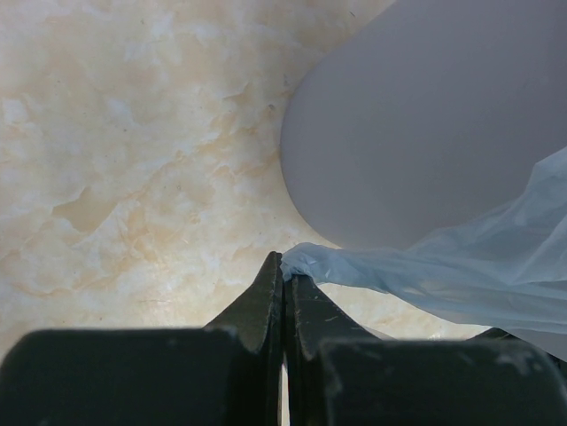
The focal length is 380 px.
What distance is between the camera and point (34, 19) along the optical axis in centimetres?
25.5

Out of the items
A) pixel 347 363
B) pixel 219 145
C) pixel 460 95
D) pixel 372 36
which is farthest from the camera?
pixel 219 145

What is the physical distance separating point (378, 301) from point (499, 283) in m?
0.237

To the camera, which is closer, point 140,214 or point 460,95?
point 460,95

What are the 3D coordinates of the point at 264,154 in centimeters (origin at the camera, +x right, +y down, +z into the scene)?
(-1.6, -4.9, 32.5)

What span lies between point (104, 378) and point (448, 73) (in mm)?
176

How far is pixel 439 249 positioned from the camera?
0.536 ft

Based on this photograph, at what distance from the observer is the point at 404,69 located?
18.8 cm

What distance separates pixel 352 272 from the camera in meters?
0.143

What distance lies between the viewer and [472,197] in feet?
0.558

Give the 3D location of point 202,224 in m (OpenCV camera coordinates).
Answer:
(-0.066, 0.009, 0.311)

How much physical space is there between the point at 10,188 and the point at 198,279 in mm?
147

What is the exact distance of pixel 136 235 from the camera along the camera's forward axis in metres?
0.293

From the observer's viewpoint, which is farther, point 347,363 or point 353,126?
point 353,126

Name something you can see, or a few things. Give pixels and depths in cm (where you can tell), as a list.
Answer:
- trash bag (523, 257)
- marbled beige table (63, 160): 27.0 cm
- trash bin (435, 115): 17.5 cm

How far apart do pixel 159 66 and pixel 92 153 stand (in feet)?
0.268

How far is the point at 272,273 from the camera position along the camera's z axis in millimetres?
120

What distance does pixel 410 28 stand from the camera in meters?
0.185
